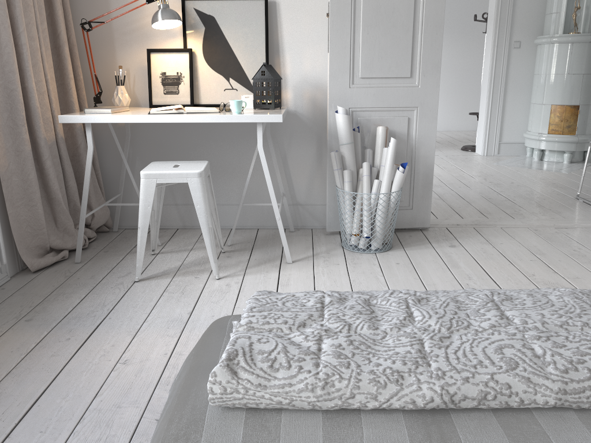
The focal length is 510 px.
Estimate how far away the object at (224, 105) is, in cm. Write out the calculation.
Edge pixels: (219, 106), (245, 106)
True size ~ 13.8 cm
Size in pixels = 245 - 219 = 26 px
Distance from the camera = focal length * true size / size in pixels = 510 * 13.8 / 26 = 270.7 cm
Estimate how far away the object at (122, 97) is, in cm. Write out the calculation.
Edge pixels: (121, 85), (121, 107)
True size ~ 12.6 cm
Size in pixels = 107 - 85 = 22 px
Distance from the camera = focal length * true size / size in pixels = 510 * 12.6 / 22 = 292.1 cm
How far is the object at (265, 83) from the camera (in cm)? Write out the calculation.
Edge pixels: (266, 63), (266, 109)
True size ~ 25.5 cm
Size in pixels = 109 - 63 = 46 px
Distance from the camera = focal length * true size / size in pixels = 510 * 25.5 / 46 = 282.7 cm
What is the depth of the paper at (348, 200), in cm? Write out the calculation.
Edge pixels: (347, 169), (349, 239)
True size ~ 39.5 cm
Size in pixels = sqrt((349 - 347)**2 + (239 - 169)**2) = 70 px
Distance from the camera = focal length * true size / size in pixels = 510 * 39.5 / 70 = 287.8 cm
